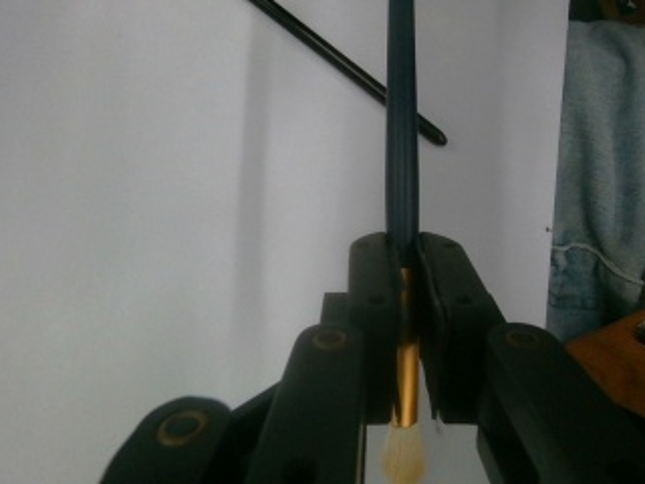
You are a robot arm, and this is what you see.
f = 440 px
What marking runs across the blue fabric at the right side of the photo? A pale stitched seam line
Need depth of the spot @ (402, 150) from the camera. About 3.8 inches
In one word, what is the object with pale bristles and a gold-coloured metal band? Paintbrush
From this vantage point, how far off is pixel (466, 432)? About 6.5 inches
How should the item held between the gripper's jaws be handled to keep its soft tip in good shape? Grip the handle, avoid crushing the bristles
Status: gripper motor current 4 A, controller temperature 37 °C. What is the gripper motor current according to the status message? The gripper motor current is 4 A.
